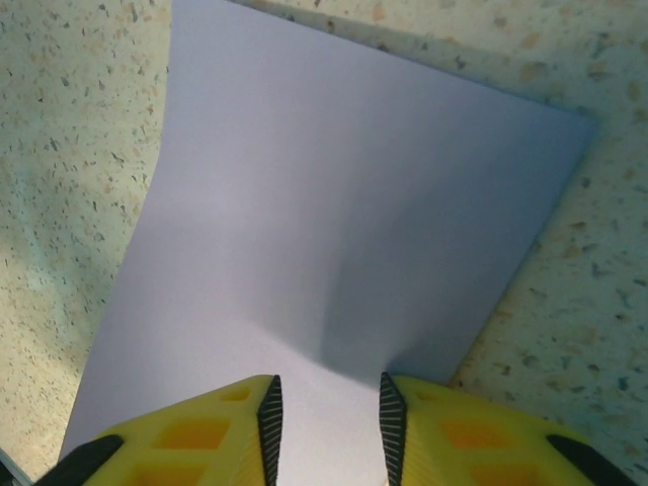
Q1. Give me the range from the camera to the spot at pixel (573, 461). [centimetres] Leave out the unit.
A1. 5.6

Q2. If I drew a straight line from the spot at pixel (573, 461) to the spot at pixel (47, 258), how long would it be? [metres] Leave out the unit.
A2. 0.203

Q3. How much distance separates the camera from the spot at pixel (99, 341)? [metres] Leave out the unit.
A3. 0.170

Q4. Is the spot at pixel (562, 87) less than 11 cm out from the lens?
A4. Yes

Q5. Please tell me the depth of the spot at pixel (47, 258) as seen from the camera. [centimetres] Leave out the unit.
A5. 17.7

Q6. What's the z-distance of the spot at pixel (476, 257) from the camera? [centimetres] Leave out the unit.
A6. 7.6

